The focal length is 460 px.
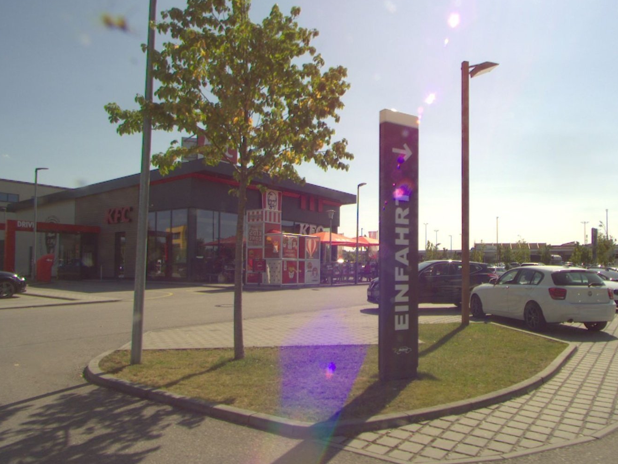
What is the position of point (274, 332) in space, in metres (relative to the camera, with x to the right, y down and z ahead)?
(-0.71, 2.04, 9.72)

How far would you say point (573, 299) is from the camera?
897 centimetres

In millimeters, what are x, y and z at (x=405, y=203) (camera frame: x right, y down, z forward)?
(1135, -325, 5253)

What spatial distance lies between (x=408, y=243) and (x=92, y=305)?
12210mm

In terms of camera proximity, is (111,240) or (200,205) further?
(111,240)

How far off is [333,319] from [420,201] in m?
7.27

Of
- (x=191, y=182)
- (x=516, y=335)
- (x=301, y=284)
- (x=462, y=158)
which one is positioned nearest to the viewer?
(x=516, y=335)

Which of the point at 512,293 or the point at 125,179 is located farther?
the point at 125,179

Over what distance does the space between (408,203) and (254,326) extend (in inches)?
249

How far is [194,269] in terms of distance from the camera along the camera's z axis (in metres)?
26.6

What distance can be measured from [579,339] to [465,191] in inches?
152

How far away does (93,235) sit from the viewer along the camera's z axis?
1273 inches

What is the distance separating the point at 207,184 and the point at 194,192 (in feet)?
3.22

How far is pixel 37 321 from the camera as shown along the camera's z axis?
10971 millimetres

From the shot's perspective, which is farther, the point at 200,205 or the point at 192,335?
the point at 200,205

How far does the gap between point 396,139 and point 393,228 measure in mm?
982

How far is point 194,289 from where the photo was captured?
2157cm

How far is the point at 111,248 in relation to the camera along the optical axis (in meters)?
31.6

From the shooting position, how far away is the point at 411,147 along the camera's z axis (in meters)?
5.32

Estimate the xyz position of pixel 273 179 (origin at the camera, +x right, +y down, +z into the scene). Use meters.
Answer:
(-0.48, -0.71, 6.57)

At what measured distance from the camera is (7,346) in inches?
317

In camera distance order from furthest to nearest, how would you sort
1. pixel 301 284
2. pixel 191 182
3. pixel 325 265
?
1. pixel 325 265
2. pixel 191 182
3. pixel 301 284

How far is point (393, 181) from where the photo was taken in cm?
518
